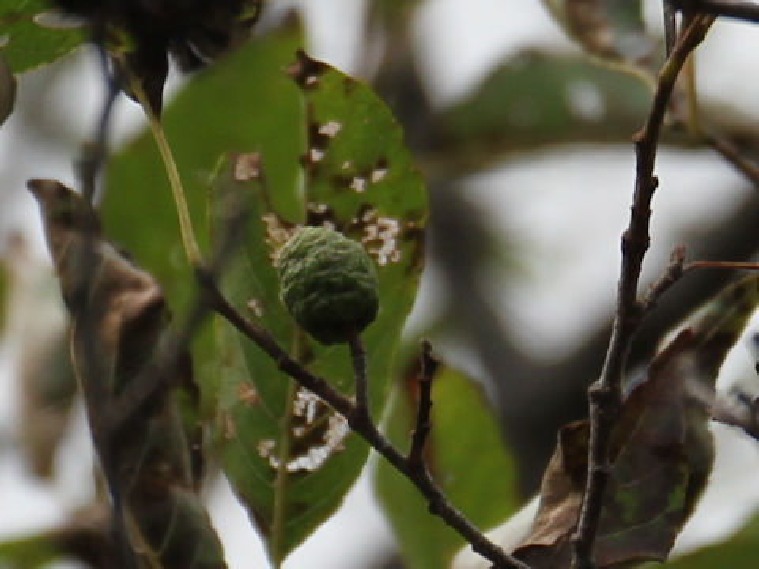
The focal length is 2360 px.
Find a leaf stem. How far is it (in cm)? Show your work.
Position in the image: (171, 176)
Endpoints: (124, 62), (200, 264)
Apparent size = √((200 − 124)² + (264 − 62)²) = 216 px
Real size ≈ 3.1 cm
Distance from the camera = focal length × real size ÷ apparent size = 2360 × 3.1 ÷ 216 = 33.9 cm
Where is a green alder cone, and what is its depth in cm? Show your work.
Position in the image: (328, 283)
Endpoints: (299, 229), (353, 332)
Apparent size = √((353 − 299)² + (332 − 229)²) = 116 px
Real size ≈ 1.6 cm
Distance from the camera = focal length × real size ÷ apparent size = 2360 × 1.6 ÷ 116 = 32.6 cm
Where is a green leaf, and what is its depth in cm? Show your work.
Position in the image: (252, 391)
Endpoints: (271, 557), (356, 82)
Apparent size = √((356 − 271)² + (557 − 82)²) = 483 px
Real size ≈ 7.9 cm
Distance from the camera = focal length × real size ÷ apparent size = 2360 × 7.9 ÷ 483 = 38.6 cm
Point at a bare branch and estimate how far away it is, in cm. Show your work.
Position in the image: (422, 405)
Endpoints: (416, 462), (429, 343)
Apparent size = √((429 − 416)² + (462 − 343)²) = 120 px
Real size ≈ 1.6 cm
Distance from the camera = focal length × real size ÷ apparent size = 2360 × 1.6 ÷ 120 = 31.5 cm
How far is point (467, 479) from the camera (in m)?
0.464
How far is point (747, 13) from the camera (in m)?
0.289
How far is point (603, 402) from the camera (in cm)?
32.4
